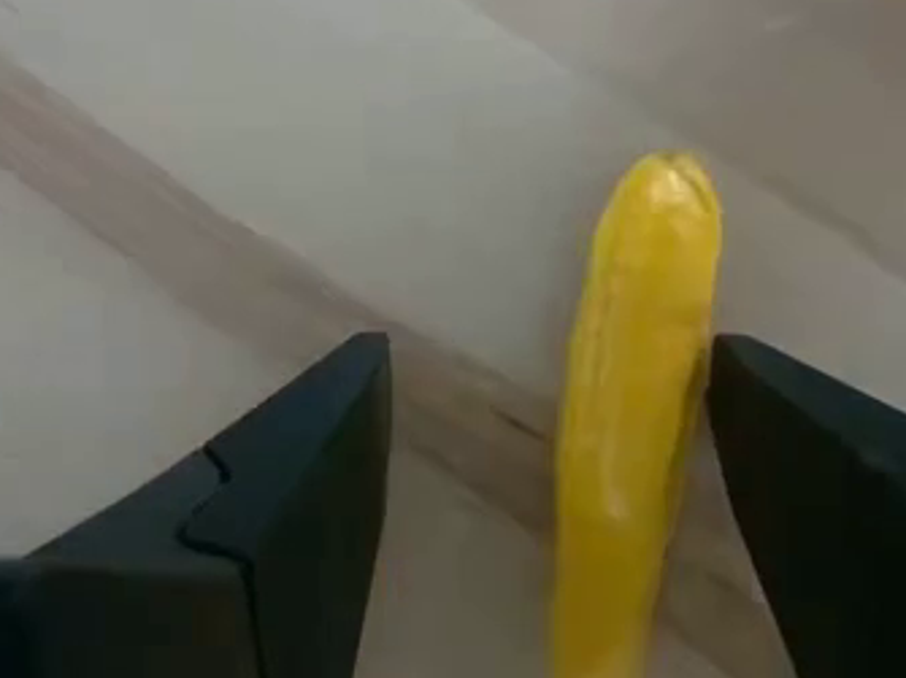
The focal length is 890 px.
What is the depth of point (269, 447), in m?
0.07
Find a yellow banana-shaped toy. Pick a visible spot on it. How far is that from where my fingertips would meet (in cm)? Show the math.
Where the fingertips would meet: at (577, 369), depth ~ 10.9 cm
Yellow banana-shaped toy: at (642, 330), depth ~ 10.4 cm
Forward = object depth - fingertip depth = 10.4 - 10.9 = -0.5 cm
Right of the fingertips ~ 0.7 cm
Down from the fingertips ~ -0.5 cm
Total distance = sqrt(forward**2 + right**2 + down**2) = sqrt((-0.5)**2 + 0.7**2 + (-0.5)**2) = 1.0 cm
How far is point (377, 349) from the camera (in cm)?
10.0
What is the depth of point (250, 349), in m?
0.11
